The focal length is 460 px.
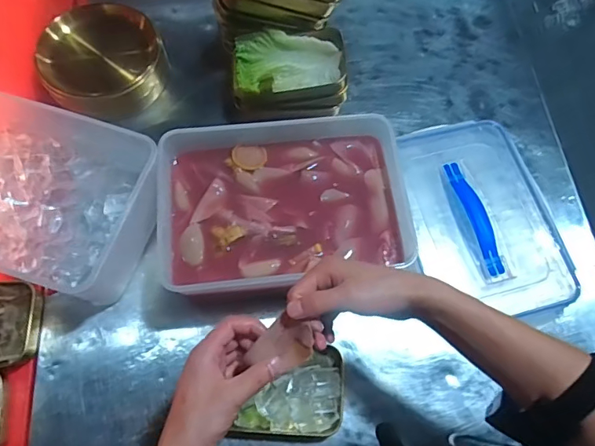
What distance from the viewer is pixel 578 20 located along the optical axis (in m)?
2.205

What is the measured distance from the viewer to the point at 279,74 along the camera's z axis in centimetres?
73.3

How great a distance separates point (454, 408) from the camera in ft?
1.960

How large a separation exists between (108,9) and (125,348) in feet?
1.655

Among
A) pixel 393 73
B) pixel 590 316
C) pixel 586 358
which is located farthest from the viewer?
pixel 393 73

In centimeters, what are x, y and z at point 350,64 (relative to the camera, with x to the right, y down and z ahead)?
(9.3, -27.8, 81.0)

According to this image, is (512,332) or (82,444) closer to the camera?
(512,332)

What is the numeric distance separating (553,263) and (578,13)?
6.849 feet

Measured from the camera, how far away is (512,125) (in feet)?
2.572

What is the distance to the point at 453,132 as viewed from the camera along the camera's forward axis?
0.740 metres

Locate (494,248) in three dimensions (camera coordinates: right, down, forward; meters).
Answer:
(0.282, 0.037, 0.660)

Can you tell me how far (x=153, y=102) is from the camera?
799 mm

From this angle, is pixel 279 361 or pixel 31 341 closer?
pixel 279 361

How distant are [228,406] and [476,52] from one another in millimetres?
752

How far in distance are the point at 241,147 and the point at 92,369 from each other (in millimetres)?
358

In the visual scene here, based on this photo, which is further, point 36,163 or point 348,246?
point 36,163

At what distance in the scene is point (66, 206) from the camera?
0.676m

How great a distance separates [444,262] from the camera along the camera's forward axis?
660mm

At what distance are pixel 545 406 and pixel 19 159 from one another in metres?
0.726

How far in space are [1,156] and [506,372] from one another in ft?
2.341

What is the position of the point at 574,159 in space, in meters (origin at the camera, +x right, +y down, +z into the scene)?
(1.143, -0.264, 1.901)

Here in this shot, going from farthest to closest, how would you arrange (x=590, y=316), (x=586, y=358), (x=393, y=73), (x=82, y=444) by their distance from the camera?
(x=393, y=73), (x=590, y=316), (x=82, y=444), (x=586, y=358)

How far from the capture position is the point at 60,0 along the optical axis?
87.9 cm
